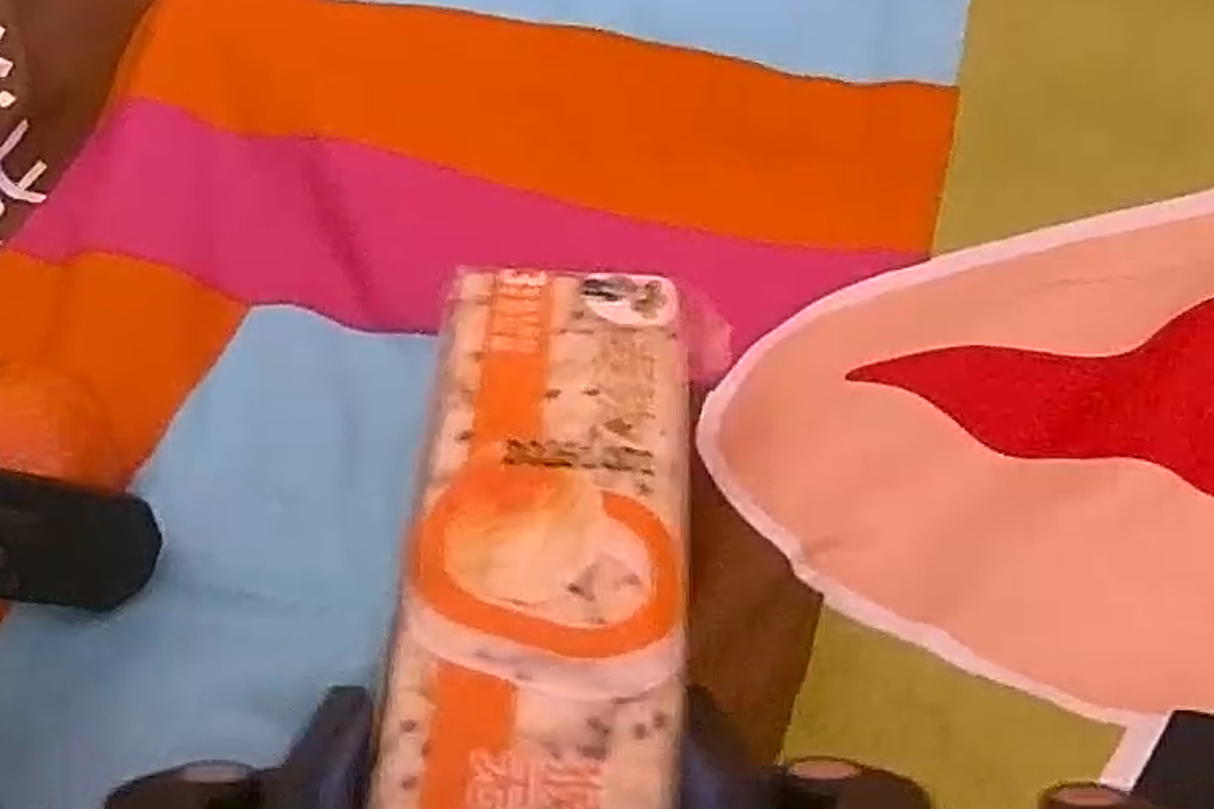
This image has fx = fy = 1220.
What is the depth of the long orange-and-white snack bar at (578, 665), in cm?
12.8
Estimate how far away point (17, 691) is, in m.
0.17
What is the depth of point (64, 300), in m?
0.23
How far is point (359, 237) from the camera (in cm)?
23.4
